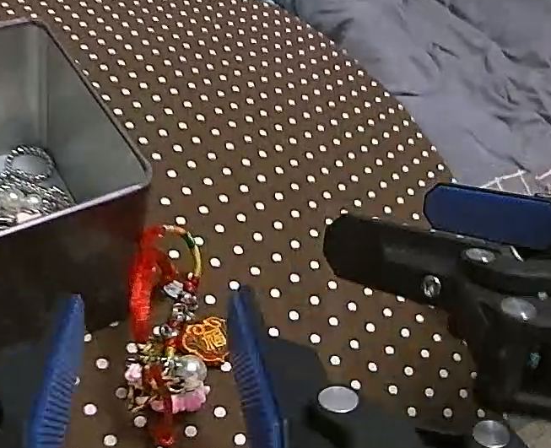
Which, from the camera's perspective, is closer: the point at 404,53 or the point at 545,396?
the point at 545,396

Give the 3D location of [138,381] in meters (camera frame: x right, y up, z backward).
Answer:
(-0.041, -0.050, -0.154)

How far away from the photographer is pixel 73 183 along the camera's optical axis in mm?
190

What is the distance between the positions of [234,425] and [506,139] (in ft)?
2.158

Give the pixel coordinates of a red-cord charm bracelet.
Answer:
[170,335]

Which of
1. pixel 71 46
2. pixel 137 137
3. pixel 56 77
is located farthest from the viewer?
pixel 71 46

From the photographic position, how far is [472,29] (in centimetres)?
95.9

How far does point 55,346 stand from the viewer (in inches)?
3.51

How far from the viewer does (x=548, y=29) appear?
3.007 ft

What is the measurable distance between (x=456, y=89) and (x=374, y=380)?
2.188 feet

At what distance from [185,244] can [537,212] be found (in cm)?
13.6

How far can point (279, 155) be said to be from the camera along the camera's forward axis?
0.256 metres

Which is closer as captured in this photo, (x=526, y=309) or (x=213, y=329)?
(x=526, y=309)

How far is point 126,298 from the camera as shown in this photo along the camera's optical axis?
168 millimetres

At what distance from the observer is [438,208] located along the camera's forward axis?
0.650 ft

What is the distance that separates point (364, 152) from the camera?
11.02 inches

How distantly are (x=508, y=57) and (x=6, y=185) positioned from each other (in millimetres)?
988

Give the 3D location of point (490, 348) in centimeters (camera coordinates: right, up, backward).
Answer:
(4.1, -2.3, -8.9)
